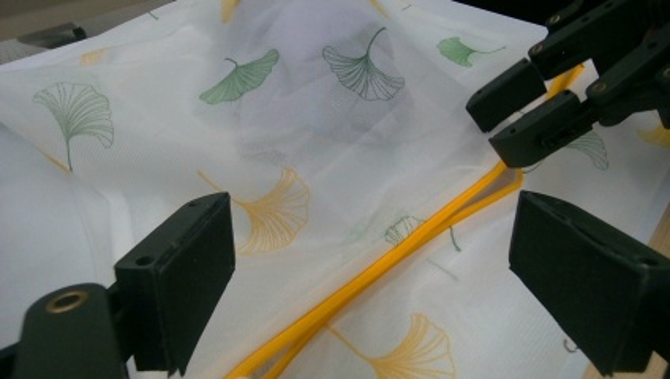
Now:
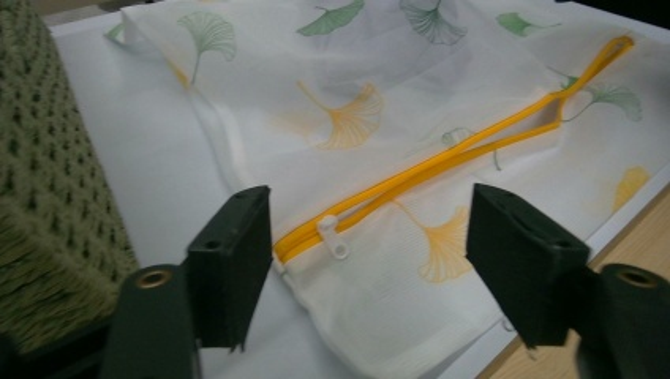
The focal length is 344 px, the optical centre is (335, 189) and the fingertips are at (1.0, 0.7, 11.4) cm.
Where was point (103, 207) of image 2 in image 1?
out of view
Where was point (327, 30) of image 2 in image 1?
[236, 95]
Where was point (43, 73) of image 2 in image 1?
out of view
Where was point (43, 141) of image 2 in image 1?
out of view
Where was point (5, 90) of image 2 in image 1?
out of view
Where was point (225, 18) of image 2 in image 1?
[100, 87]
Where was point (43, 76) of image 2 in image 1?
out of view
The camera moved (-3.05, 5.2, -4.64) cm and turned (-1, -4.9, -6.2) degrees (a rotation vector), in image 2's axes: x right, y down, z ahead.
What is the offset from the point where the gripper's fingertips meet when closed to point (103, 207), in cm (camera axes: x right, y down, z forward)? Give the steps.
Match in image 1: out of view, so can't triangulate
Estimated depth ~ 17.7 cm
Right of the camera ~ -12.1 cm
Down from the camera ~ 0.9 cm
From the fingertips = (right, down, depth) - fingertips = (-12.1, 0.9, 17.7) - (1.0, 0.7, 11.4) = (-13.1, 0.2, 6.3) cm
Would the fingertips close on that exact spot? no
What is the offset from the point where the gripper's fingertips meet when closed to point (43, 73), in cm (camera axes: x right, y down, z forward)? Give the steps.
Match in image 1: out of view, so can't triangulate
Estimated depth ~ 22.1 cm
Right of the camera ~ -19.0 cm
Down from the camera ~ -7.6 cm
From the fingertips = (right, down, depth) - fingertips = (-19.0, -7.6, 22.1) - (1.0, 0.7, 11.4) = (-20.0, -8.3, 10.7) cm
Would the fingertips close on that exact spot? no
